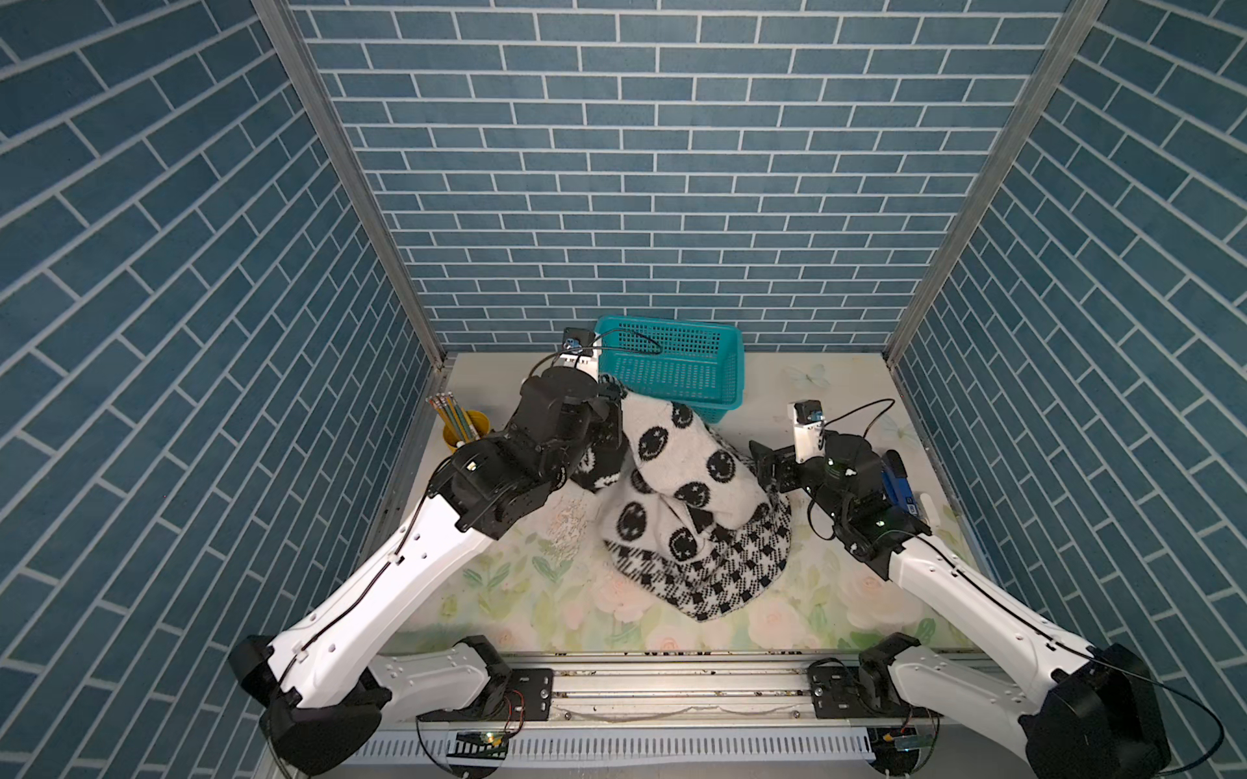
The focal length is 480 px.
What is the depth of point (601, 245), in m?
1.026
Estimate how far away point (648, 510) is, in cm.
85.4
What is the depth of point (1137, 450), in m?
0.653
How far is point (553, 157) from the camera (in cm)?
88.7
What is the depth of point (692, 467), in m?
0.820
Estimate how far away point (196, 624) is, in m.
0.595
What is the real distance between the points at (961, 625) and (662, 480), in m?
0.435
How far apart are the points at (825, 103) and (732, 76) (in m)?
0.170
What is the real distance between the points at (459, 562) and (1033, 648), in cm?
53.3
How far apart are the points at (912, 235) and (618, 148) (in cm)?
64.5
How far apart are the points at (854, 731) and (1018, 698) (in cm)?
30.6
